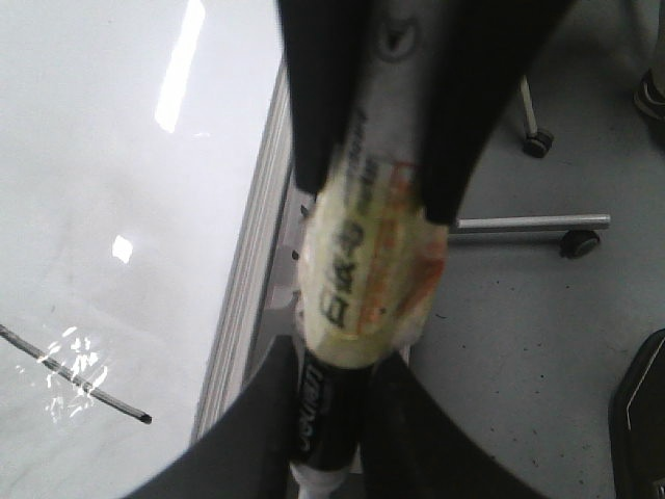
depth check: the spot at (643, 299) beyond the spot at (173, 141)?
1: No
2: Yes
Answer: 2
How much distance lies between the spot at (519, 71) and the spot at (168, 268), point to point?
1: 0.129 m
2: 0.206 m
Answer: 2
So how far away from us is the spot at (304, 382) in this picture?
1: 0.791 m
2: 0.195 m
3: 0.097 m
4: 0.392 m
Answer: 3
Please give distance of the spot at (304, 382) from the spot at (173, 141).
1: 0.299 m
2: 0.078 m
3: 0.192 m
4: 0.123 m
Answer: 3
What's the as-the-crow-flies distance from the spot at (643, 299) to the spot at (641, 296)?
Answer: 0.006 m
